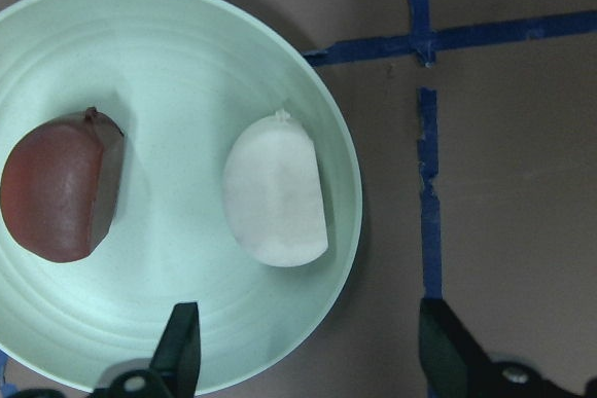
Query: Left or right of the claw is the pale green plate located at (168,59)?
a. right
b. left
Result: b.
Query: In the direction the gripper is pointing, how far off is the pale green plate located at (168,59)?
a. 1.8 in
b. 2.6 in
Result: b.
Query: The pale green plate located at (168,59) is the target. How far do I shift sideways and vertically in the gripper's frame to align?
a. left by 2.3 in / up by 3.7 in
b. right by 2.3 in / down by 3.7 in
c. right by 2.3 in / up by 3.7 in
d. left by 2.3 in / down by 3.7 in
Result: a.
